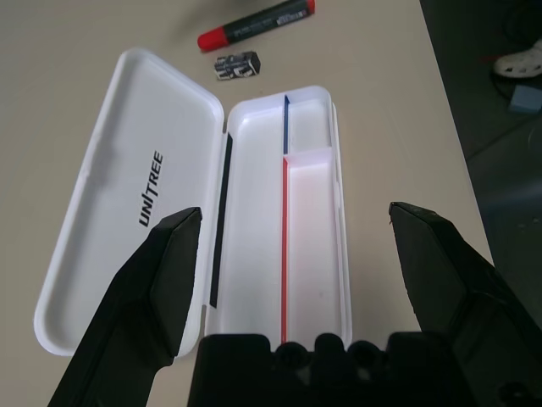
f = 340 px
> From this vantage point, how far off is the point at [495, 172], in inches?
That's 14.8 inches.
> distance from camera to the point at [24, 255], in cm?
Somewhere near 29.4 centimetres.
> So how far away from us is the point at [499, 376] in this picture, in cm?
6.8 centimetres or so.
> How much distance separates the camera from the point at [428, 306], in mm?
Approximately 91 millimetres.
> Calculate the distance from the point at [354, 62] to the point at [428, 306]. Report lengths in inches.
Somewhere around 9.9 inches.
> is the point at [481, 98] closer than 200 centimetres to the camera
Yes
